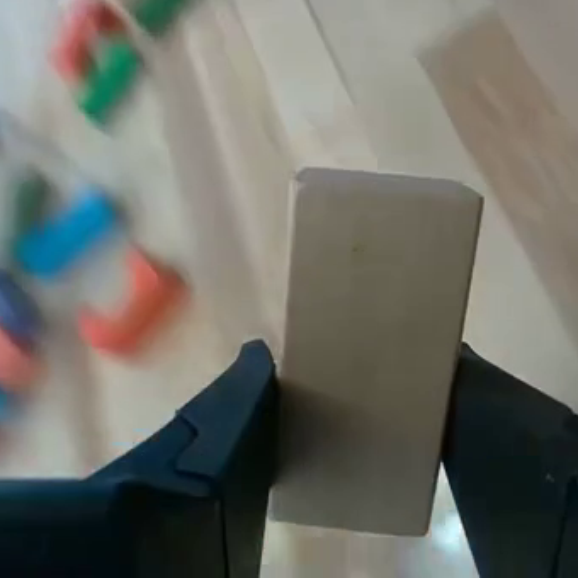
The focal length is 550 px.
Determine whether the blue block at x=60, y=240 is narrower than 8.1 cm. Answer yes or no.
yes
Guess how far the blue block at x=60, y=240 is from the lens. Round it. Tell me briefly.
Relative to the camera, the blue block at x=60, y=240 sits at a depth of 38 cm.
